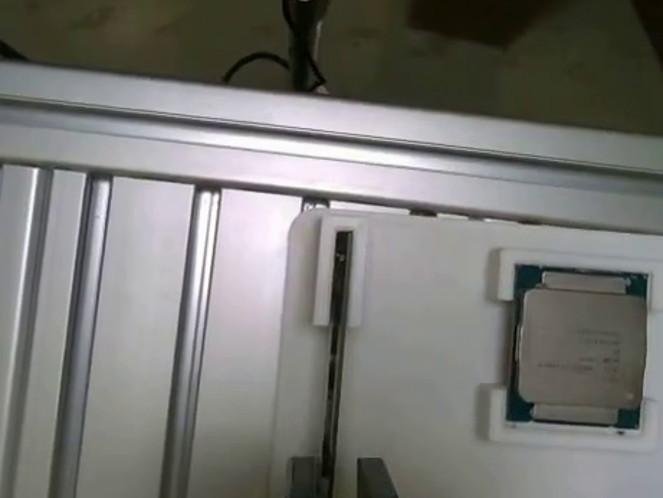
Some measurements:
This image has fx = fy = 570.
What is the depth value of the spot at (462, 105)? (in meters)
Somewhere near 1.105 meters.

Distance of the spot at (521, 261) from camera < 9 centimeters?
No

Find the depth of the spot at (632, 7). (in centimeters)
Roughly 116.1 centimeters.

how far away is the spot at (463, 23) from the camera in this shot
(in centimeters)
Looks like 106.4 centimeters.

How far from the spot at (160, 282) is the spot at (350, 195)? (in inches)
Straight line: 3.0 inches.

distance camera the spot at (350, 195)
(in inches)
8.2 inches or so.

